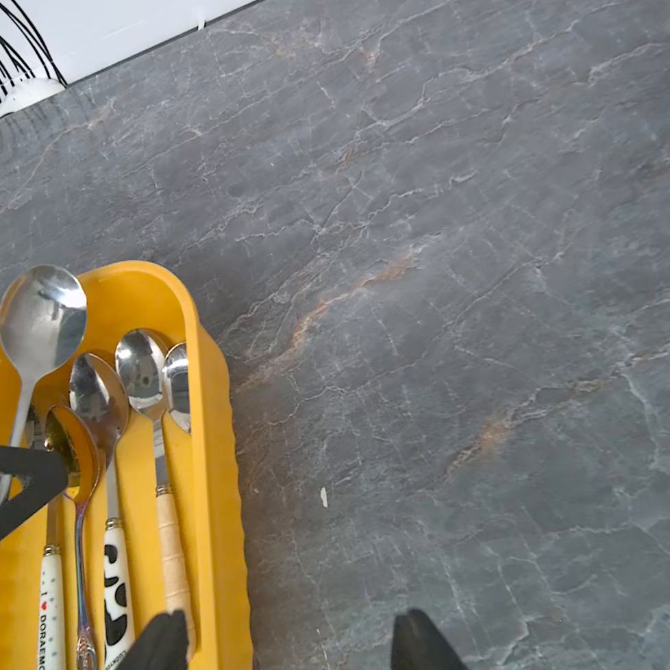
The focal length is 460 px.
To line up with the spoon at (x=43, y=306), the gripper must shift left.
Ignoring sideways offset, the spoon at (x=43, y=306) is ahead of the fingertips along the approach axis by 144 mm.
